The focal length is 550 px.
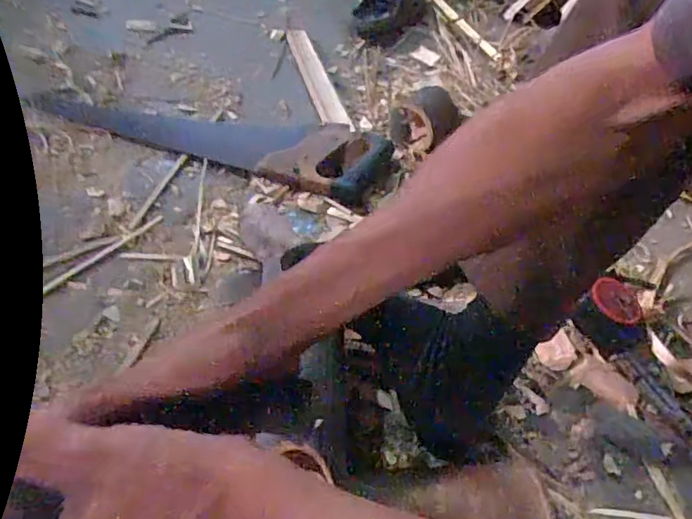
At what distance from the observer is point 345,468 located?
484mm

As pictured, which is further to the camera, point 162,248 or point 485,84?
point 485,84

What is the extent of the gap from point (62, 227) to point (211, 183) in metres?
0.178

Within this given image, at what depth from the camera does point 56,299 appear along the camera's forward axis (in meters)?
0.551

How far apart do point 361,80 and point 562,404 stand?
0.613 metres

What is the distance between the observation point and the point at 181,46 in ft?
3.112

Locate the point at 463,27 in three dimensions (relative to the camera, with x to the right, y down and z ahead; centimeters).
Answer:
(22.7, -44.9, 105.2)

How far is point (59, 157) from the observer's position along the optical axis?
70.2cm

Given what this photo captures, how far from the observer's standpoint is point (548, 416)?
525 millimetres

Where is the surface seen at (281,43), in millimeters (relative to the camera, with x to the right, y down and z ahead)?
(-113, -380, 957)

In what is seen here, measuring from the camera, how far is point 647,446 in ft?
1.690

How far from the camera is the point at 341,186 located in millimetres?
682

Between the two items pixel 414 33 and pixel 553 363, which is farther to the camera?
pixel 414 33

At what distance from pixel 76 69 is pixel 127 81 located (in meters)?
0.073

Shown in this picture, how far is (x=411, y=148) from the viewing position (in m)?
0.746

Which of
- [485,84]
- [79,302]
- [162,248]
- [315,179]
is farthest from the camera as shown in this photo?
[485,84]

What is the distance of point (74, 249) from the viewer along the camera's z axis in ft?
1.965

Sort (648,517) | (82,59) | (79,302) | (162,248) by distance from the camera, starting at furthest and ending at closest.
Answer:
(82,59) → (162,248) → (79,302) → (648,517)

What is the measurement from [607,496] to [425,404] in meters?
0.176

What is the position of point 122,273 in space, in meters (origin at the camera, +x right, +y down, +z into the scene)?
(-0.240, 0.015, 0.583)

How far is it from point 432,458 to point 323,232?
28.7cm

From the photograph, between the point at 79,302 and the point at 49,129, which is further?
the point at 49,129

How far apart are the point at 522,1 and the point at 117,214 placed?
37.56 inches
